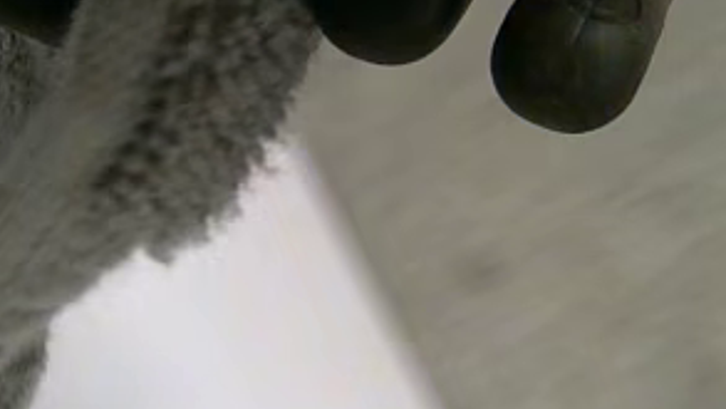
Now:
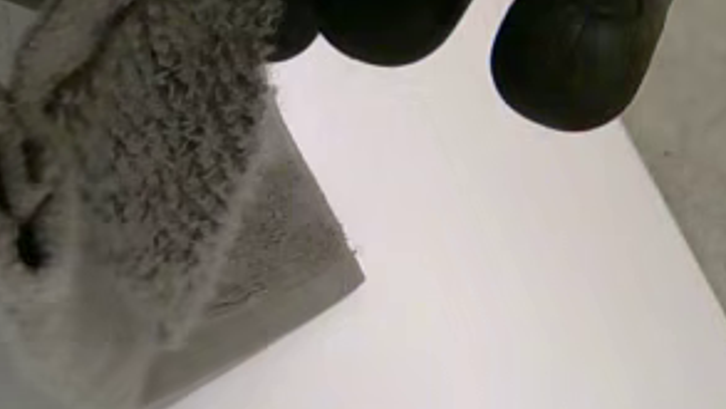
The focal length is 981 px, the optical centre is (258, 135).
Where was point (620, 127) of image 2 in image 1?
out of view
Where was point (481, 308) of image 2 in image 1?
out of view
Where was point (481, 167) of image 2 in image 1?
out of view
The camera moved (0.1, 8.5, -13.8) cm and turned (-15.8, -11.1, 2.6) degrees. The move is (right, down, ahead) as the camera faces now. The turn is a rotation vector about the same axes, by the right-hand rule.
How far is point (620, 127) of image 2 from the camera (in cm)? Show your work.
Same point in image 1: out of view, so can't triangulate
Depth ≈ 74.1 cm
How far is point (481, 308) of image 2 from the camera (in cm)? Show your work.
Same point in image 1: out of view, so can't triangulate
Depth ≈ 50.7 cm
